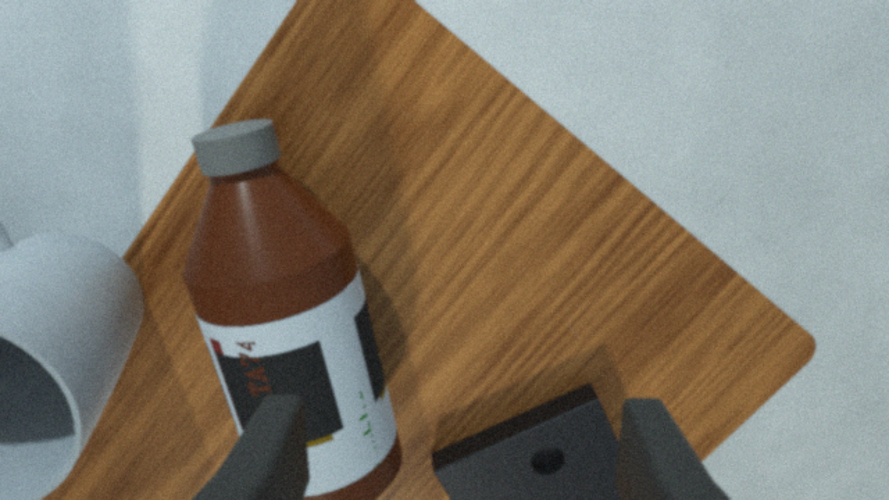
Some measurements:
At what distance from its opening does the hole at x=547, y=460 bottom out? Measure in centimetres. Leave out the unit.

0.6

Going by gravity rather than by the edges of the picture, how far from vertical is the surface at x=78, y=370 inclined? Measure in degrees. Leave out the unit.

2

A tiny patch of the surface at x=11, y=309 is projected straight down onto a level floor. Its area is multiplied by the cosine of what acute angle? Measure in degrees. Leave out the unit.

87

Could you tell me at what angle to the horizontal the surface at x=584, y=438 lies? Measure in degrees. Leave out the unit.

0

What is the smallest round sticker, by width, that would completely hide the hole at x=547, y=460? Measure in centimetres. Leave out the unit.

1.8

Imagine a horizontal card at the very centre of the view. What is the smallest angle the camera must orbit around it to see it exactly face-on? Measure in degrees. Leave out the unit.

23

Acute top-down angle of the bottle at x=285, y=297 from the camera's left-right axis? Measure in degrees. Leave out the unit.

80

